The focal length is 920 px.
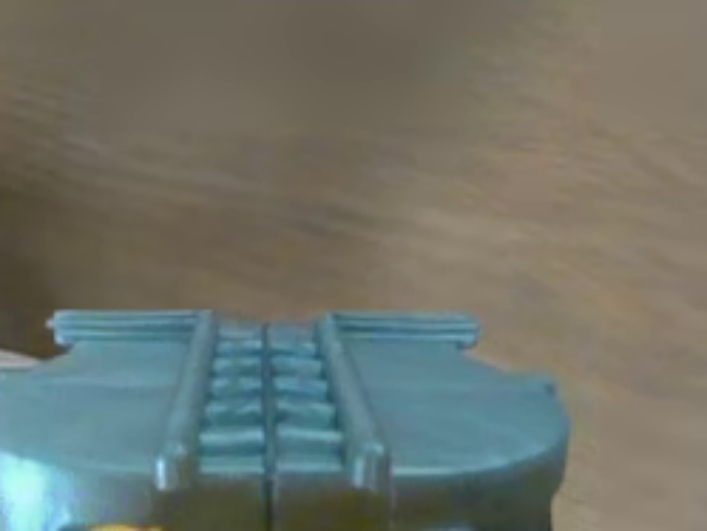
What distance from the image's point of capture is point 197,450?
0.071 metres

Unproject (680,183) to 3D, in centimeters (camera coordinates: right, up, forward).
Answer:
(8.9, 2.3, 26.9)

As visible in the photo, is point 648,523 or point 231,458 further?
point 648,523

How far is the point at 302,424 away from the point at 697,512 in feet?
0.678

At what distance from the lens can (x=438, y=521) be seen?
72 millimetres

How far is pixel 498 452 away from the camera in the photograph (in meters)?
0.077

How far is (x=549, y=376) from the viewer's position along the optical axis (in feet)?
0.906

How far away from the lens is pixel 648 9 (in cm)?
27.8

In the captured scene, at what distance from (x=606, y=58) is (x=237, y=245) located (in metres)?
0.134

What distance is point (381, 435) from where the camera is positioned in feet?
0.247

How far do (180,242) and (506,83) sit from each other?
12.7cm

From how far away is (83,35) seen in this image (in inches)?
14.45

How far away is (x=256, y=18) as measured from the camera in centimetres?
33.3

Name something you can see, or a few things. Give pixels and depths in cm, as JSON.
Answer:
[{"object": "toy car", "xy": [265, 486], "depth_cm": 6.9}]

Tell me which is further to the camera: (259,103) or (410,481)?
(259,103)

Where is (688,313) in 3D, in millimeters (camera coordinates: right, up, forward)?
(89, -13, 263)

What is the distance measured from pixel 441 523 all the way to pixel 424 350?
1.32 inches

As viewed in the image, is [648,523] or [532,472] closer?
[532,472]
